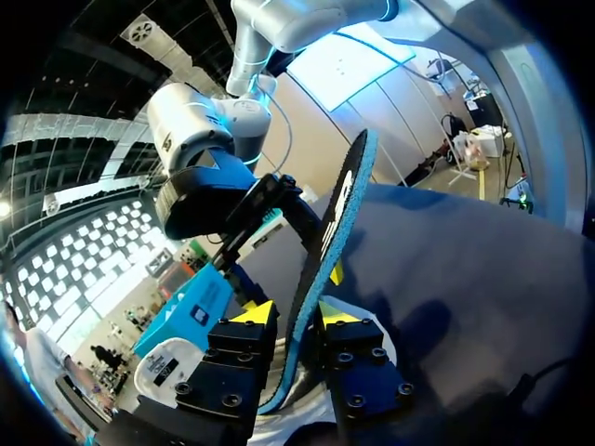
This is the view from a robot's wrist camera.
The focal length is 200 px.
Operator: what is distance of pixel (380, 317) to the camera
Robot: Around 21.2cm.
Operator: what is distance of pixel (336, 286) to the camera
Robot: Around 33.0cm.
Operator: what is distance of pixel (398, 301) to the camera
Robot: Around 21.2cm.
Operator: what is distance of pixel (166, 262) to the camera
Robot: Around 305.5cm.
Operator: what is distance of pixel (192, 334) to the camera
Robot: Around 39.2cm.
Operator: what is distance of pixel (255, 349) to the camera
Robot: Around 7.0cm.
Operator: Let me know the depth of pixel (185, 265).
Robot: Looks like 326.9cm.
